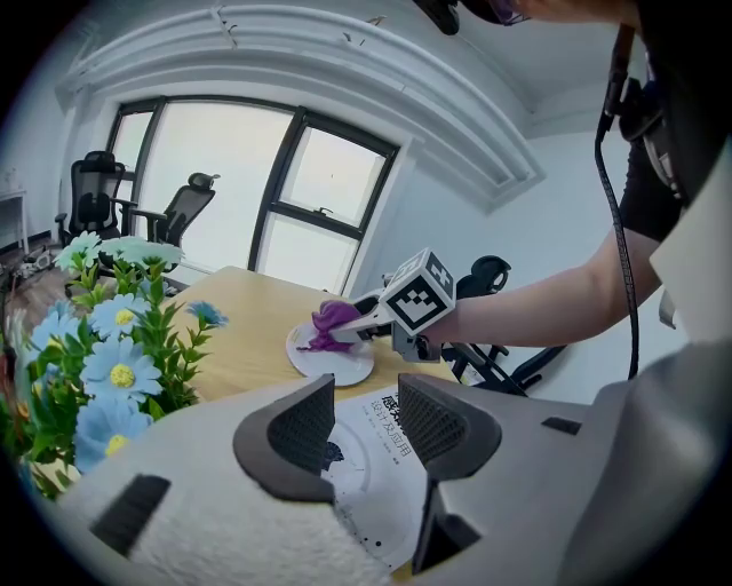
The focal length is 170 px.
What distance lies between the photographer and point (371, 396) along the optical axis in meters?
0.226

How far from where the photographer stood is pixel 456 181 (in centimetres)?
128.3

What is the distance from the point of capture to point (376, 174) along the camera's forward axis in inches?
55.37

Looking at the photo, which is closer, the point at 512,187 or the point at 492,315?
the point at 492,315

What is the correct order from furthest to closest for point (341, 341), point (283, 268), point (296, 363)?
point (283, 268) > point (341, 341) > point (296, 363)

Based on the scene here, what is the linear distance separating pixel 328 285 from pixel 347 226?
24.78 inches

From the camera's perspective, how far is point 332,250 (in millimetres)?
1629

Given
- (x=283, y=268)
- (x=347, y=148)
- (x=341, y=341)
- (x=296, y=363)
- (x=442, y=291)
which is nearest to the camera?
(x=442, y=291)

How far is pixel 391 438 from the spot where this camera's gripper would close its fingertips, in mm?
143

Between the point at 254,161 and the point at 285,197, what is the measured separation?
1.440ft

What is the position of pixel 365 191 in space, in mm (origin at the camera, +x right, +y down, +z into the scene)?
(-10, -924, 1459)

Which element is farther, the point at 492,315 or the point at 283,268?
the point at 283,268

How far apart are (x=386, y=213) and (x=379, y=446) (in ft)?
4.471

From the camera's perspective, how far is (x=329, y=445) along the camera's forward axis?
147 millimetres

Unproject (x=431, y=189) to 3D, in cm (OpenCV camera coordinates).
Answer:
(54.5, -85.9, 127.3)

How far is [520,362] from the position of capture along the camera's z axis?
89.5 cm

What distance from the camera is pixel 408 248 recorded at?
1.435 metres

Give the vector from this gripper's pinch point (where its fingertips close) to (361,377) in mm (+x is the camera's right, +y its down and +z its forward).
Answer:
(-15, 79, 143)

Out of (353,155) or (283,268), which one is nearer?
(353,155)

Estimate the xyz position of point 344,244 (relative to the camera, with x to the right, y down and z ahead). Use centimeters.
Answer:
(-20.9, -46.3, 163.1)

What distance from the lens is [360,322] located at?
24.9cm

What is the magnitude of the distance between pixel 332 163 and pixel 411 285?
161.2 cm

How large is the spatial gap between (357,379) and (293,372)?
3.81 inches

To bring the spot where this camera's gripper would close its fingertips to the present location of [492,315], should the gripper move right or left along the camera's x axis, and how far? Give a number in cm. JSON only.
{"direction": "right", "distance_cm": 15.5}

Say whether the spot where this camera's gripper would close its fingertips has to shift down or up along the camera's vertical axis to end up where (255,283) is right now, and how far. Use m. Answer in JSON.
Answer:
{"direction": "up", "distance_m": 0.077}

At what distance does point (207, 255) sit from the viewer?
1343 mm

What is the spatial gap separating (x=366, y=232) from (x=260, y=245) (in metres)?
0.975
